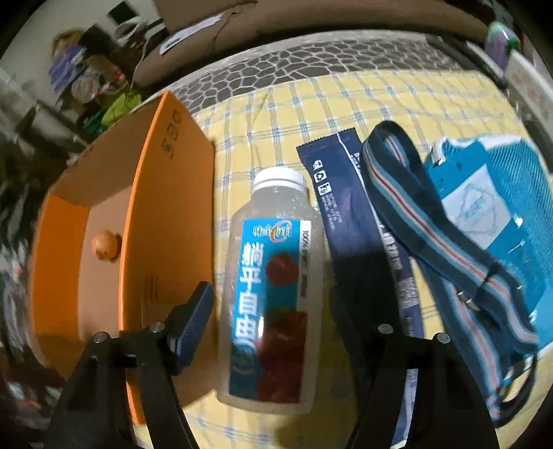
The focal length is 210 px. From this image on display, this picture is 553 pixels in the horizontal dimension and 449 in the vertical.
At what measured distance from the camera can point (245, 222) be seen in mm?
129

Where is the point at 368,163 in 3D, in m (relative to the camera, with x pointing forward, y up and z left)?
(0.127, 0.040, -0.060)

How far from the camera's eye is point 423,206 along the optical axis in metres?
0.108

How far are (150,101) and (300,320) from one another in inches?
8.22

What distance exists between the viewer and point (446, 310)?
0.106 m

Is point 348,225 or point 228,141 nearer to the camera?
point 348,225

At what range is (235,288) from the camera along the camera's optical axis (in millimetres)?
116

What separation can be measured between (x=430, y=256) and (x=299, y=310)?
9.6cm

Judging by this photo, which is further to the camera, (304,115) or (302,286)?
(304,115)

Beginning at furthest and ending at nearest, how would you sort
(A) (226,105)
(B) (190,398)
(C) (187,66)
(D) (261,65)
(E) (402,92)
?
(C) (187,66) → (D) (261,65) → (A) (226,105) → (E) (402,92) → (B) (190,398)

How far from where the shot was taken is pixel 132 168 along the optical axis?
0.720ft

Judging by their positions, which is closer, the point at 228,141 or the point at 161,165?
the point at 161,165

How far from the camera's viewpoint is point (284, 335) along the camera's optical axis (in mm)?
101

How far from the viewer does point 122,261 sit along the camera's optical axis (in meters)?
0.081

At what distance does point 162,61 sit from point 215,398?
1.037 m

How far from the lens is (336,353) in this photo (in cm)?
12.4

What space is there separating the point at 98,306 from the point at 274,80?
1.310 ft

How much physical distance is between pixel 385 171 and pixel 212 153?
0.552ft

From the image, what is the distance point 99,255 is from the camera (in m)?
0.197

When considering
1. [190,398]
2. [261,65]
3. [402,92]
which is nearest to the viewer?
[190,398]

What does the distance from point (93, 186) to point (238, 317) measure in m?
0.298

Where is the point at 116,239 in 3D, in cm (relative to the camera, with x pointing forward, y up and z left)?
(21.6, -1.8, 20.5)

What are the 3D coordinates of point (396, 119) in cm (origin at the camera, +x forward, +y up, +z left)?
(17.2, 10.6, -12.2)
